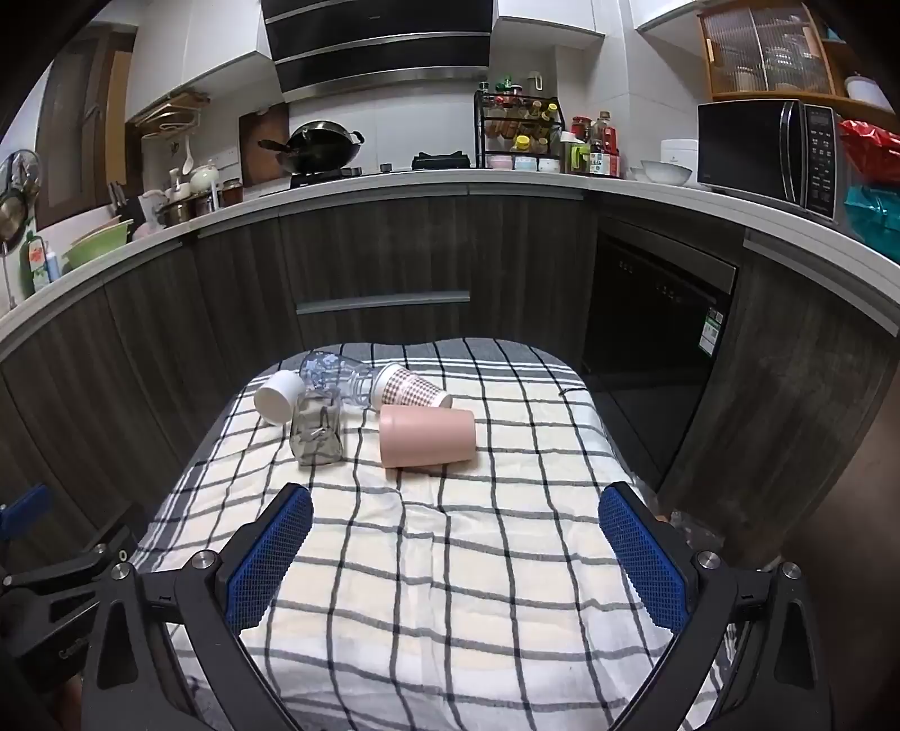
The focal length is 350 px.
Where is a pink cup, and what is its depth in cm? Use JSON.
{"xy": [414, 435], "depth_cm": 37.0}
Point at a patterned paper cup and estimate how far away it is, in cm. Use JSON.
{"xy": [398, 387], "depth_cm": 44.5}
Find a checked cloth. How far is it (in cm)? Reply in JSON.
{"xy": [470, 595], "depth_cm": 26.5}
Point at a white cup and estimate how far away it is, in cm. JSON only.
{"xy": [276, 397], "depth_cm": 44.0}
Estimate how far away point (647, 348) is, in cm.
75.0
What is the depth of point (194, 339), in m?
0.967
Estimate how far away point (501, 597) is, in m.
0.262
